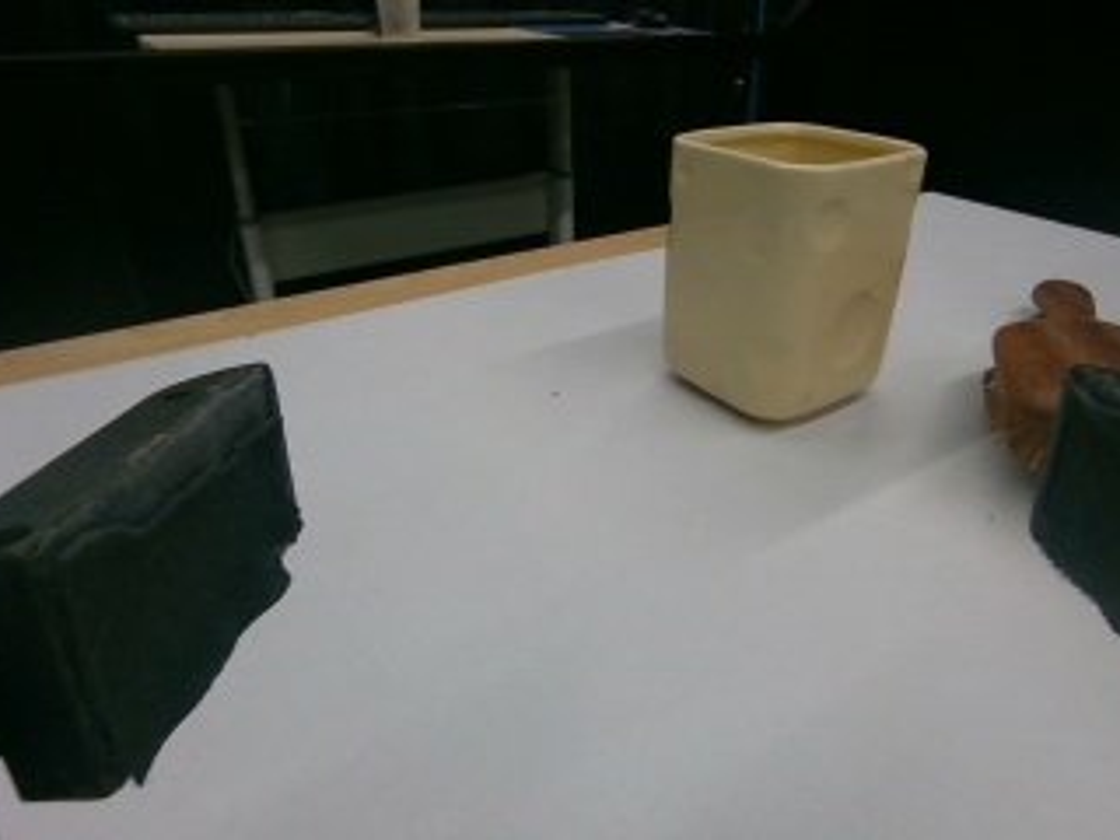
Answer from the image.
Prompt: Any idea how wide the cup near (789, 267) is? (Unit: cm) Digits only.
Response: 9.8

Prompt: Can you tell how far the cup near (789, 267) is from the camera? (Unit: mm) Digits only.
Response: 286

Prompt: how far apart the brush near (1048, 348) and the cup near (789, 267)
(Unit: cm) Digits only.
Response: 11.2

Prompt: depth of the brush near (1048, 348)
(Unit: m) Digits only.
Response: 0.301

